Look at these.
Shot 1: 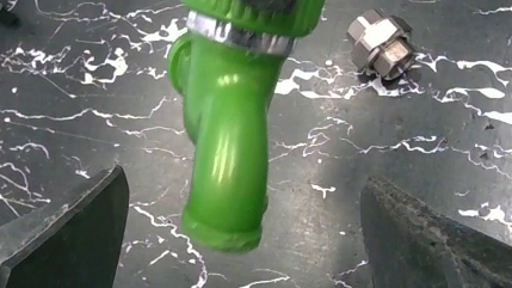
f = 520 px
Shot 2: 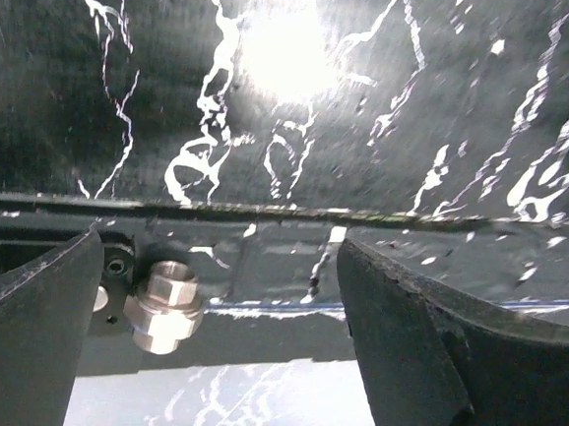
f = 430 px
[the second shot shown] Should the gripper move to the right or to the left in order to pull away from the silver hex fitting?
Right.
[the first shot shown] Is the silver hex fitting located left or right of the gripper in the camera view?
Right.
